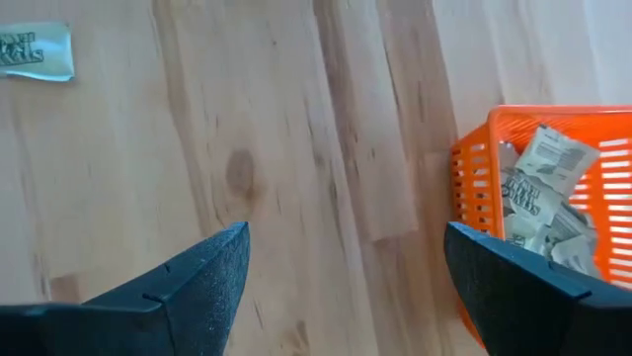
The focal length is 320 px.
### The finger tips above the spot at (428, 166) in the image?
no

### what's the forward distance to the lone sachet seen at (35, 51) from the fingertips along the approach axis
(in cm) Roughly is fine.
9

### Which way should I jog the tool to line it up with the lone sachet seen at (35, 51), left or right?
left

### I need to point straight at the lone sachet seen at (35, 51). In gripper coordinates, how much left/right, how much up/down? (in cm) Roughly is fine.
left: 17, up: 6

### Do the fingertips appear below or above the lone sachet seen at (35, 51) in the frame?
below

